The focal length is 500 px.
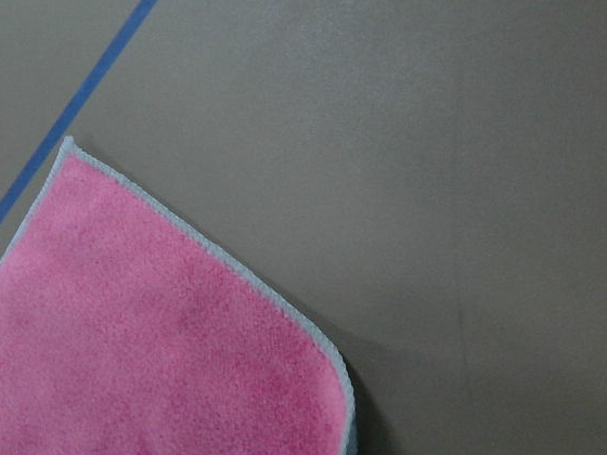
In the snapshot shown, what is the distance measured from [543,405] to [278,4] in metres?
0.205

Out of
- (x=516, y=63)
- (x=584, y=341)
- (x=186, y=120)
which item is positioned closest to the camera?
(x=584, y=341)

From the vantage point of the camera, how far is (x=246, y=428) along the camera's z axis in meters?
0.211

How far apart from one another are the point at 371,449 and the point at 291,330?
0.180 ft

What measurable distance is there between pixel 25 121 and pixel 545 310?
291 mm

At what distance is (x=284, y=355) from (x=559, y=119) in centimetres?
14.2

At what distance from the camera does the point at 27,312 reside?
0.265 metres

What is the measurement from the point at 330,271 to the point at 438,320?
0.048m

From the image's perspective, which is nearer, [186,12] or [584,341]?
[584,341]

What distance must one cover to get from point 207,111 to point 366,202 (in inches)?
3.73

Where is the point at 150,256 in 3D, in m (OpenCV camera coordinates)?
(-0.074, 0.014, 0.242)

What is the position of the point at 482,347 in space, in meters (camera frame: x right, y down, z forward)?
(0.066, 0.044, 0.186)

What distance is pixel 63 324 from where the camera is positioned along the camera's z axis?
0.837ft

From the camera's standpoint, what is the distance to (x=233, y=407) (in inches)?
8.43

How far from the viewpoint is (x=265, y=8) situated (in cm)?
24.2

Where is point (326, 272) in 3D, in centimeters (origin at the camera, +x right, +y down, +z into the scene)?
(1.0, 1.9, 21.2)

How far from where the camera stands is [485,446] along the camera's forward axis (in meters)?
0.181

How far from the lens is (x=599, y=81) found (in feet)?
0.602

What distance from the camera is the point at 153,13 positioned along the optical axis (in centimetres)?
26.8

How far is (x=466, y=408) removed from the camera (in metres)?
0.185

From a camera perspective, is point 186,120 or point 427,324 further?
point 186,120

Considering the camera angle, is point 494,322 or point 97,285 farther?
point 97,285

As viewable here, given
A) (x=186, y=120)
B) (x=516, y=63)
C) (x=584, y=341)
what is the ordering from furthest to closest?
(x=186, y=120) → (x=516, y=63) → (x=584, y=341)
